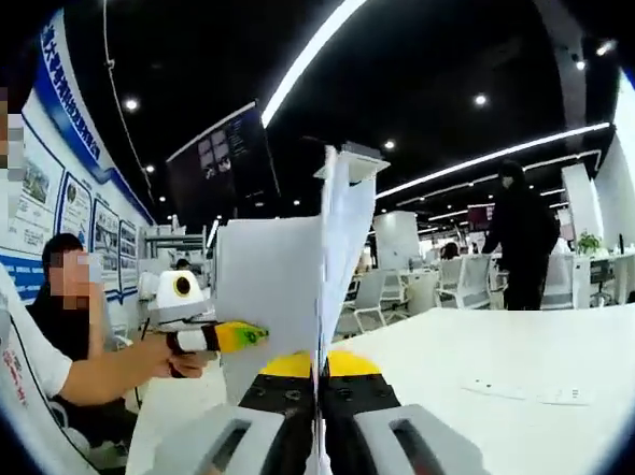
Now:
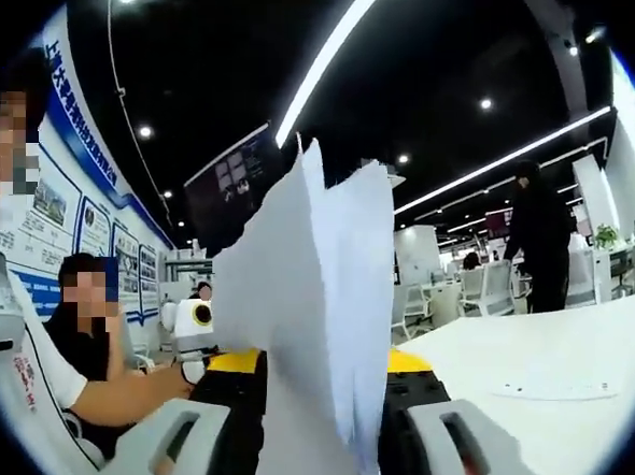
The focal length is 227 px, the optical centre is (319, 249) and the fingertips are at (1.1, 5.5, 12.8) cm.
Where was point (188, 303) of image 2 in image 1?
[169, 274]
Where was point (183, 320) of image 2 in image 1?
[164, 292]
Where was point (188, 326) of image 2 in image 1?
[170, 297]
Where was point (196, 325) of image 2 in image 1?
[177, 296]
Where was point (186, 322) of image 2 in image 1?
[167, 294]
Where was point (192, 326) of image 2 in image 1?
[173, 297]
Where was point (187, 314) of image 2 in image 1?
[168, 285]
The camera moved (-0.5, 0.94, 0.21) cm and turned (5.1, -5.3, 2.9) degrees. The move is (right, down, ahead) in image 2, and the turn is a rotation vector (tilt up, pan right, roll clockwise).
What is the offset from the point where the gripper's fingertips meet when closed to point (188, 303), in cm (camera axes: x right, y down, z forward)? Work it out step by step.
Match in image 1: (169, 274)
Lens distortion: too large to triangulate
Depth by eye ≈ 23.9 cm
Right of the camera ≈ -15.9 cm
Down from the camera ≈ 6.6 cm
Offset = (right, down, depth) − fingertips = (-15.9, 6.6, 23.9) − (1.1, 5.5, 12.8) = (-17.0, 1.1, 11.1) cm
Would the fingertips close on that exact spot? no
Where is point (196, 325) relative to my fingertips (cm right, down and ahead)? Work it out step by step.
Match in image 1: (177, 296)
Lens distortion: too large to triangulate
Depth by eye ≈ 22.8 cm
Right of the camera ≈ -14.4 cm
Down from the camera ≈ 8.9 cm
Offset = (right, down, depth) − fingertips = (-14.4, 8.9, 22.8) − (1.1, 5.5, 12.8) = (-15.5, 3.4, 10.0) cm
Would the fingertips close on that exact spot? no
